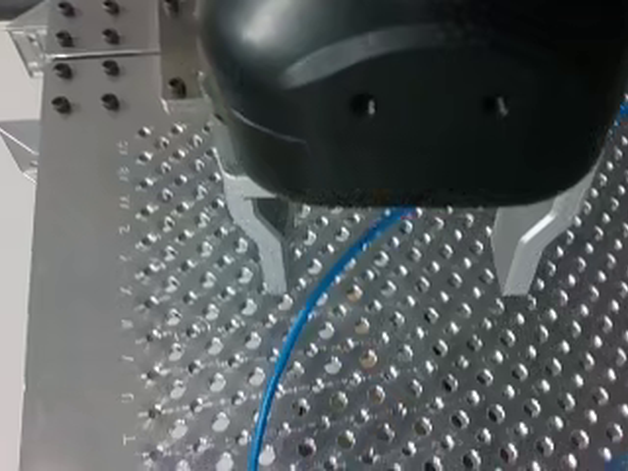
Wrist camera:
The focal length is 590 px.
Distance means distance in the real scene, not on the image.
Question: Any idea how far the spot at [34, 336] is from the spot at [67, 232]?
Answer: 62 mm

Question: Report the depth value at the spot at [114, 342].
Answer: 315 mm

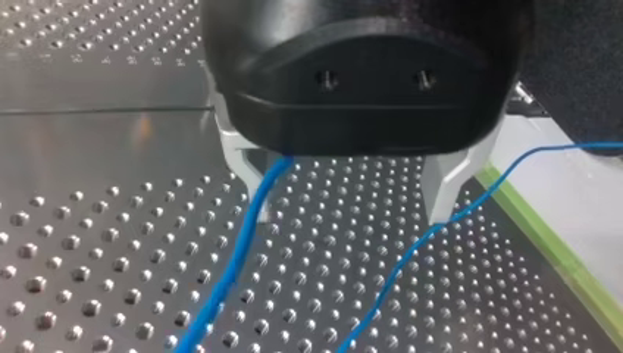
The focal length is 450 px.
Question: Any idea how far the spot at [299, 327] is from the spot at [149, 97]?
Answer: 202 mm

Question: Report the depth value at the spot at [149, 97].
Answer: 336 mm

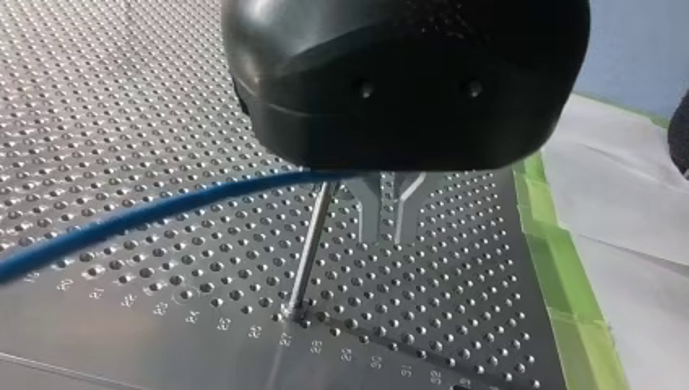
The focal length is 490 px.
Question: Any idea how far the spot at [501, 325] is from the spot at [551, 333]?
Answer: 42 mm

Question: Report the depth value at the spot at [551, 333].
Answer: 377 mm

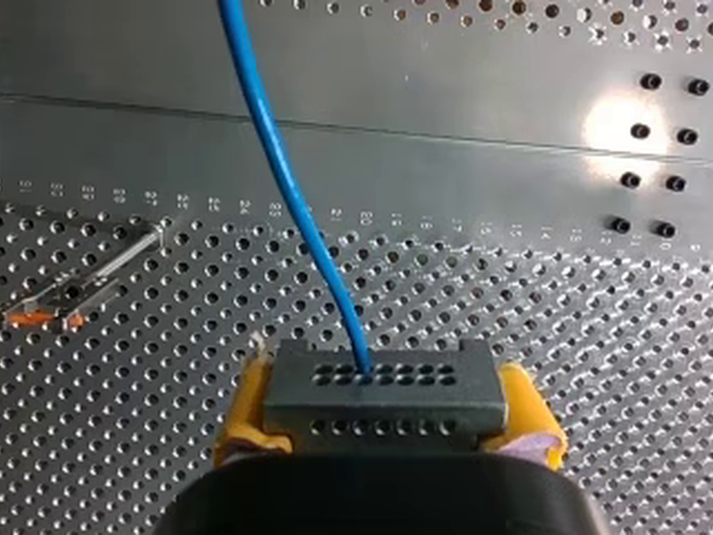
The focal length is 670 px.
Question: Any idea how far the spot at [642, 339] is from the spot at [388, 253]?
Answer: 188 mm

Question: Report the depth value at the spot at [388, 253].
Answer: 453 mm

